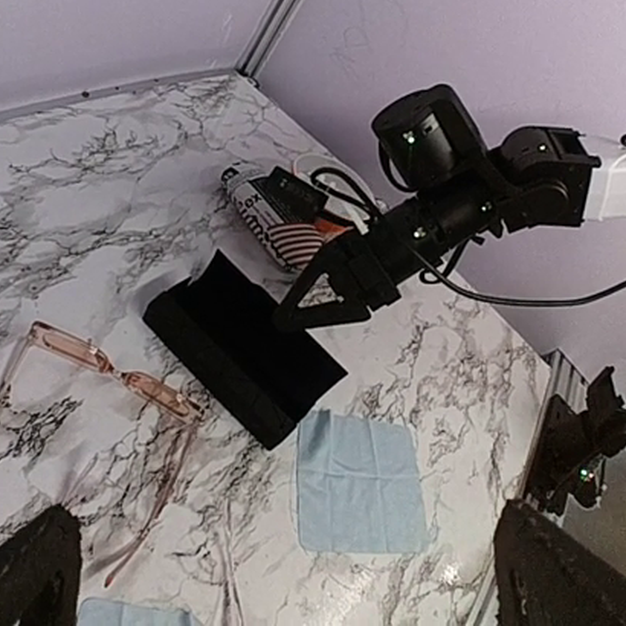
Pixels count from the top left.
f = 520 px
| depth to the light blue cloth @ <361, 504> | 42.4 centimeters |
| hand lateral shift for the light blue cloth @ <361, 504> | Right by 6.9 centimeters |
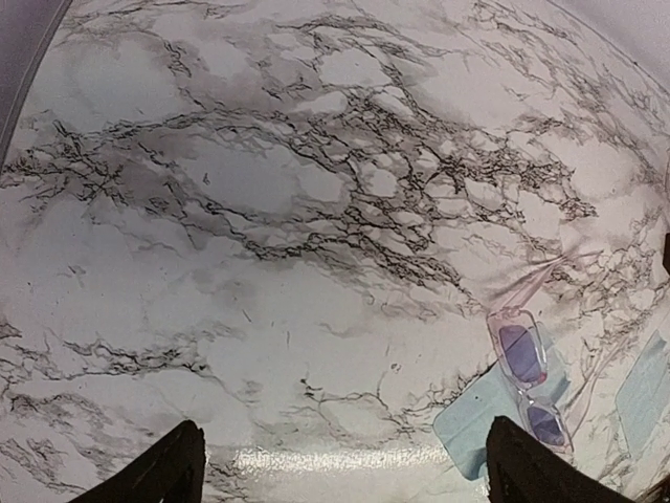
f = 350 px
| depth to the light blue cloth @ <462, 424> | 24.5 centimeters |
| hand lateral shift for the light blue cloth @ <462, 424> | Right by 9.3 centimeters |
